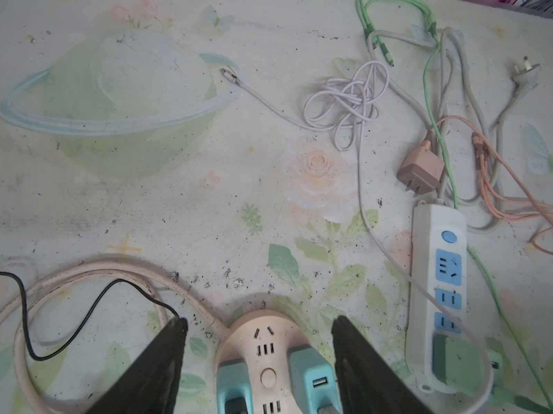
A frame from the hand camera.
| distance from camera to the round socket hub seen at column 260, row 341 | 8.9 in |
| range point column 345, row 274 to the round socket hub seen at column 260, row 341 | 4.9 in |
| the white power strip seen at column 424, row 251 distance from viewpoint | 11.6 in |
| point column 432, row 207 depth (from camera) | 11.9 in |
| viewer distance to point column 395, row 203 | 12.8 in |
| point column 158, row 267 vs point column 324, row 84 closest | Point column 158, row 267 |
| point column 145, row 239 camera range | 9.6 in |
